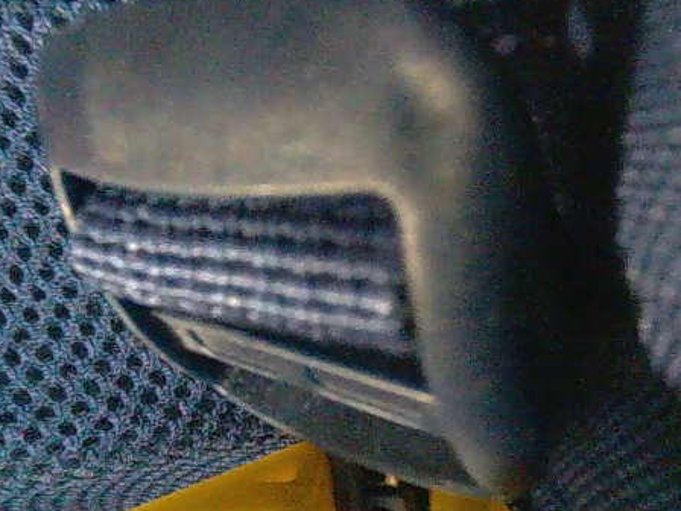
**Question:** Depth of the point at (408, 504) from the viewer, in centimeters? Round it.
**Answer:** 8 cm

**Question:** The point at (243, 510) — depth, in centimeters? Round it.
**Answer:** 7 cm

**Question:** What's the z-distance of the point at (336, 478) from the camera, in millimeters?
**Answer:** 84 mm

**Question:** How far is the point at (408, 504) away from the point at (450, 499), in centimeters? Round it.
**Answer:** 1 cm

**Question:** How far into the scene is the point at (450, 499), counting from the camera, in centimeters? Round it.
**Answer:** 7 cm

